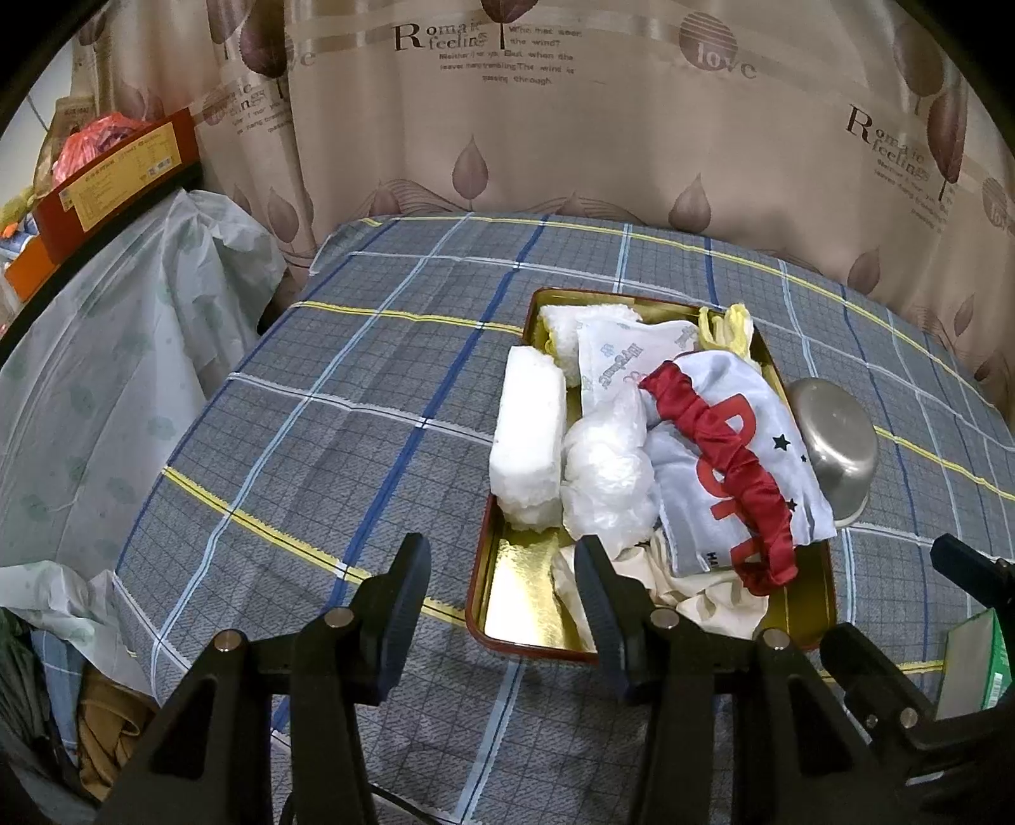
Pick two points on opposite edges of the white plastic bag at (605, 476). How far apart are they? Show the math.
Real span ≈ 6.8 cm
Endpoints: (596, 408), (617, 555)
Apparent span = sqrt((617 - 596)^2 + (555 - 408)^2) = 148 px
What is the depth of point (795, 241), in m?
0.346
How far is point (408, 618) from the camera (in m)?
0.088
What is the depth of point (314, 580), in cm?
19.2
